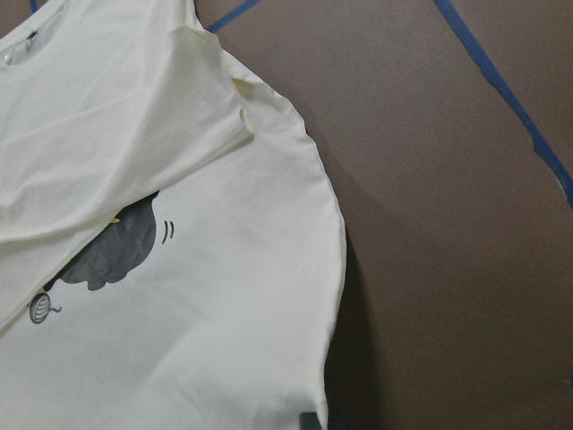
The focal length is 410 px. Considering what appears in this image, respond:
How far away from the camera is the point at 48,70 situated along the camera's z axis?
0.467 meters

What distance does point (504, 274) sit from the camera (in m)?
0.278

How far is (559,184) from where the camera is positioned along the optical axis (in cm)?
27.7

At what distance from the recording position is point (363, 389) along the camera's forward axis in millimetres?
294

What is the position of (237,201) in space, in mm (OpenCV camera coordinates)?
(-41, -10, 339)

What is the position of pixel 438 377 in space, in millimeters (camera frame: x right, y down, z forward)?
(102, 111, 279)

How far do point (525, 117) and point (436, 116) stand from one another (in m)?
0.060

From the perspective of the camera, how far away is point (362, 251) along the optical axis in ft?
1.031

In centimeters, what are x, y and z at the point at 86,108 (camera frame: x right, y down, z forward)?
(-20.7, -10.8, 42.5)

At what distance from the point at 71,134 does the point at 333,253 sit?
308mm

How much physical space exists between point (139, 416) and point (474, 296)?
0.256m

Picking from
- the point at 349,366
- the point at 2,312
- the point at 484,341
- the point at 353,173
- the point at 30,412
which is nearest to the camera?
the point at 484,341

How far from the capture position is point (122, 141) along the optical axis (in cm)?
38.8

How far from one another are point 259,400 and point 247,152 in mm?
202

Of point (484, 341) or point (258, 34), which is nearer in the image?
point (484, 341)

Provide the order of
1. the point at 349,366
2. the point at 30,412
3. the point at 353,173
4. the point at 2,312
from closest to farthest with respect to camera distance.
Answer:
1. the point at 349,366
2. the point at 353,173
3. the point at 30,412
4. the point at 2,312

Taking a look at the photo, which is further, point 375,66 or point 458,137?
point 375,66

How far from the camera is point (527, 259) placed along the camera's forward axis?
275 mm

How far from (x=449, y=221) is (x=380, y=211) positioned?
50mm

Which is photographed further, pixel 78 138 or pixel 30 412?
pixel 78 138

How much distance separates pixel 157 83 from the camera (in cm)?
39.1

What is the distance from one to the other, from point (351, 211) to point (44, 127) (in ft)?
1.117

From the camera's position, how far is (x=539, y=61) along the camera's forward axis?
29.7cm
